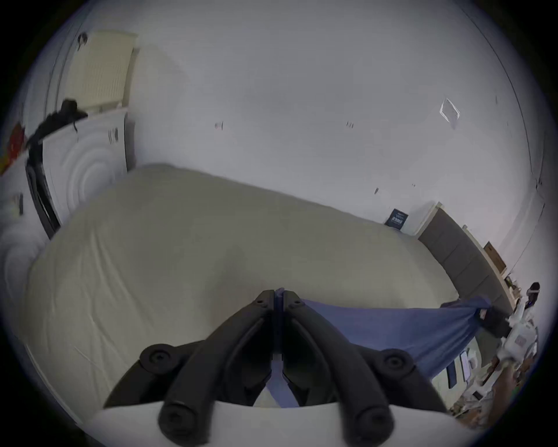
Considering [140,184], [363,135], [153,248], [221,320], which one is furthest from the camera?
[363,135]

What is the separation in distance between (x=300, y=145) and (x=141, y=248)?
819 millimetres

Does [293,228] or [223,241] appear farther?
[293,228]

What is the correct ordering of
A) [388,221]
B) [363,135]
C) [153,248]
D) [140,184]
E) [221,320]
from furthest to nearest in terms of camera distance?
[388,221], [363,135], [140,184], [153,248], [221,320]

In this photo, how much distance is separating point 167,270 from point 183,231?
0.502 ft

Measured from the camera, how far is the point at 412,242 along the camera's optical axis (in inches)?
35.96

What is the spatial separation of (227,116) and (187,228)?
0.607m

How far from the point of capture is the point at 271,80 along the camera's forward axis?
23.43 inches

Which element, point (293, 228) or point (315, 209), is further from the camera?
point (315, 209)

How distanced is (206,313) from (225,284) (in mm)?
92

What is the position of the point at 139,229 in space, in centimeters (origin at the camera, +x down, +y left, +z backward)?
(1.7, 45.9, -41.3)

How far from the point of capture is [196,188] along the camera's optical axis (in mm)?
696

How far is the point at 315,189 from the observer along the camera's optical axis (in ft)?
3.069

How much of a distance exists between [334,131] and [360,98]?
238 mm

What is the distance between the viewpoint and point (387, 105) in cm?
60.8

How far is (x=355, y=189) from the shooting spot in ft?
3.017

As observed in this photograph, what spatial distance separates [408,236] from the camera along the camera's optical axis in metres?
0.975

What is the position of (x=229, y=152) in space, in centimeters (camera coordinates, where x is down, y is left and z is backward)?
(-39.1, 27.2, -81.8)

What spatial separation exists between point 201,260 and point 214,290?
0.103 meters

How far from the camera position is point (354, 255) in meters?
0.623

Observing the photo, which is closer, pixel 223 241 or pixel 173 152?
pixel 223 241

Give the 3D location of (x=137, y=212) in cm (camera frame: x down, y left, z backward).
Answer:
(-4.4, 52.4, -46.2)

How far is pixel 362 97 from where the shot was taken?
0.606 meters
